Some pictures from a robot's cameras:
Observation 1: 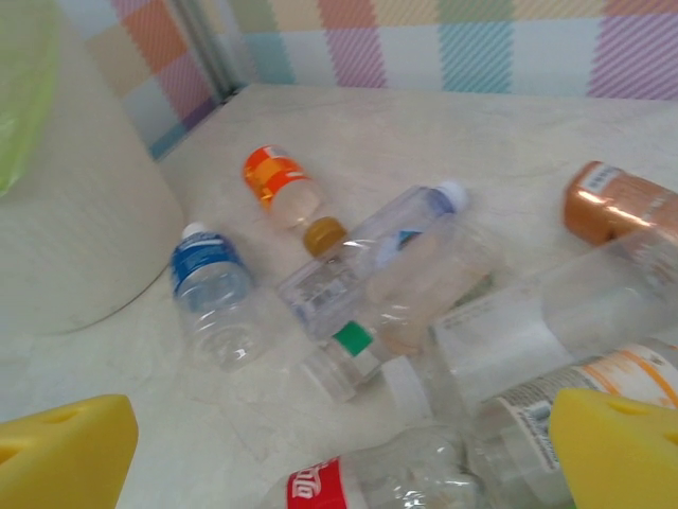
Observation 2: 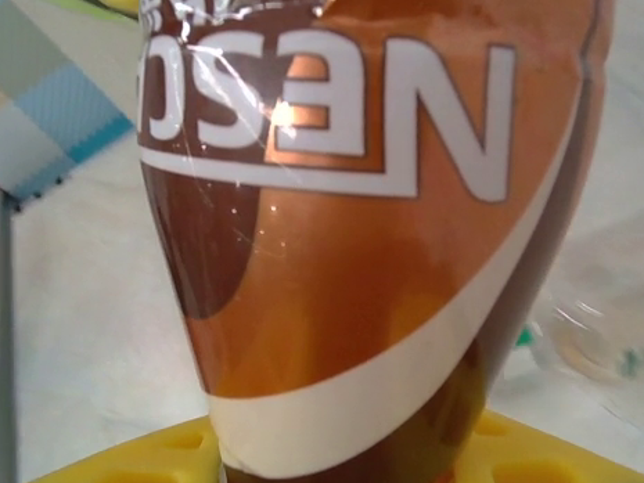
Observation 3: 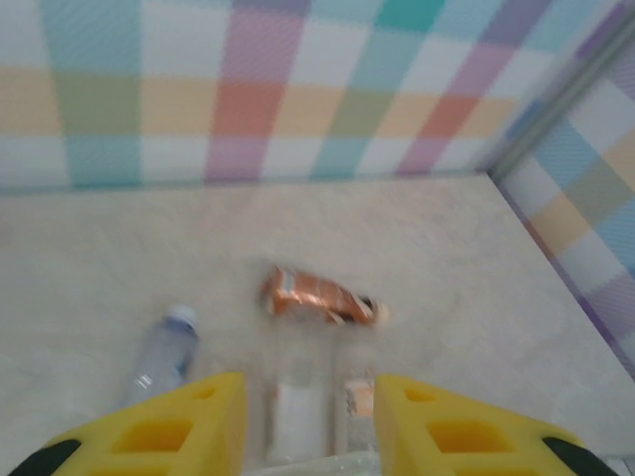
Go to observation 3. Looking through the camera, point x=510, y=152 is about 83 cm away.
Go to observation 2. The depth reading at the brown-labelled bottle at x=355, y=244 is 5 cm.
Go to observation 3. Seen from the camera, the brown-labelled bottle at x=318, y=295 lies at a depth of 49 cm.
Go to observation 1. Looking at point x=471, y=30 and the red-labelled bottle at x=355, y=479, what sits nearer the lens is the red-labelled bottle at x=355, y=479.
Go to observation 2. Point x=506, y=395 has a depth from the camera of 28 cm.
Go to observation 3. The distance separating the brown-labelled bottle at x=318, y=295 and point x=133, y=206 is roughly 27 cm.
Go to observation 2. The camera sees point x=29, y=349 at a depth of 45 cm.
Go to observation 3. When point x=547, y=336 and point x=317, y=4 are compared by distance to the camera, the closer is point x=317, y=4.
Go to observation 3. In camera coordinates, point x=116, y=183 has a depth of 57 cm.
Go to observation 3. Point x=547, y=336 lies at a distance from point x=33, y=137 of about 75 cm.
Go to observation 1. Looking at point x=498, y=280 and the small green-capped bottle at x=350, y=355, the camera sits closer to the small green-capped bottle at x=350, y=355.
